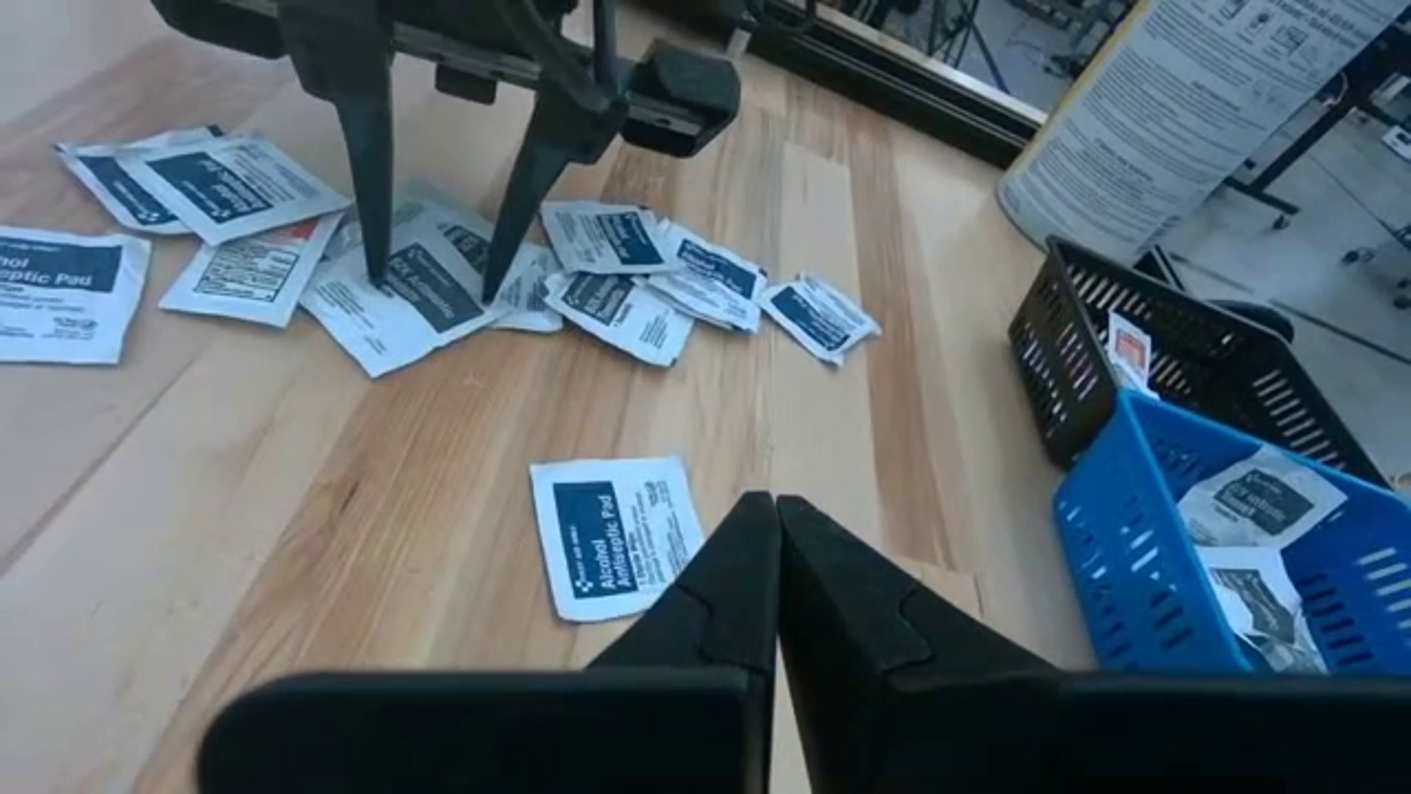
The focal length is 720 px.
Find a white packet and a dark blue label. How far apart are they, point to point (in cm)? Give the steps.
White packet: pixel (620, 526), depth ~ 21.5 cm
Dark blue label: pixel (585, 499), depth ~ 21.6 cm
Difference across the image ~ 1.3 cm
Depth difference = 21.6 - 21.5 = 0.1 cm
Distance = sqrt(difference across the image**2 + depth difference**2) = sqrt(1.3**2 + 0.1**2) = 1.3 cm
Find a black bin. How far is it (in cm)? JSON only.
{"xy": [1226, 371], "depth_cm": 38.7}
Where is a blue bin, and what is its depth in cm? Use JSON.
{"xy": [1158, 629], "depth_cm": 22.6}
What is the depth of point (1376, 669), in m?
0.283
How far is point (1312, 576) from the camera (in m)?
0.311
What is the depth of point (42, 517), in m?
0.160
